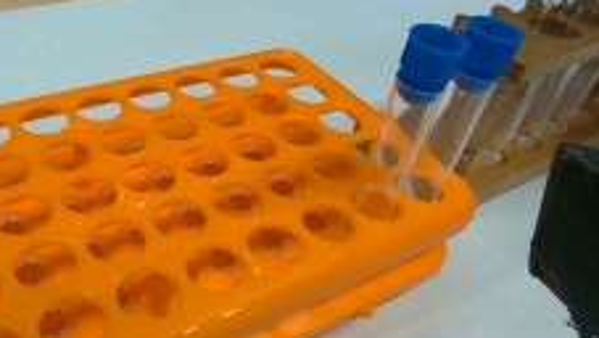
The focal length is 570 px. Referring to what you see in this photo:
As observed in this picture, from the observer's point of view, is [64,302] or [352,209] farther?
[352,209]

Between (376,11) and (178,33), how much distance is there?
170mm

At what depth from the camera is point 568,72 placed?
30.5 centimetres

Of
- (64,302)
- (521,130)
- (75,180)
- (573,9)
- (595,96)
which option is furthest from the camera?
(595,96)

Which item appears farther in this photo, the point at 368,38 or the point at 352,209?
the point at 368,38

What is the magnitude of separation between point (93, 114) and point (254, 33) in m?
0.182

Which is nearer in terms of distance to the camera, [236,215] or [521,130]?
[236,215]

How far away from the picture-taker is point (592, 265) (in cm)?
8.4

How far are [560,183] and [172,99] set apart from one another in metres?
0.175

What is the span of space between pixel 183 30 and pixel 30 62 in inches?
4.28

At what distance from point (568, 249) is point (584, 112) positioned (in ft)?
1.028

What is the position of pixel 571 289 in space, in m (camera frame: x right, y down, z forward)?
(0.037, 0.016, 0.088)

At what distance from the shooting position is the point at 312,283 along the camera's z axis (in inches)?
7.18

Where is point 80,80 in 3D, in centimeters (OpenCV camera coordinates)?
(-12.6, -5.1, 31.4)

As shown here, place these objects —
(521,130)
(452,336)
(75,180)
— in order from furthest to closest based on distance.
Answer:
(521,130)
(452,336)
(75,180)

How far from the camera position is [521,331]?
0.813ft

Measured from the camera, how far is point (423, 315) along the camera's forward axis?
243mm

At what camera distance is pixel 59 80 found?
31.0 cm

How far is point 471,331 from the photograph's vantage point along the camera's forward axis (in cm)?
24.2

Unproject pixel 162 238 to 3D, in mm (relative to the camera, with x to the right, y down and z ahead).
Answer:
(-43, 22, 176)

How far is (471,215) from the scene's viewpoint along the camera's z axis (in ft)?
0.743

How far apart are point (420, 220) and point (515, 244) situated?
97 millimetres

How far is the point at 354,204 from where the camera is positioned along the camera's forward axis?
0.209 m
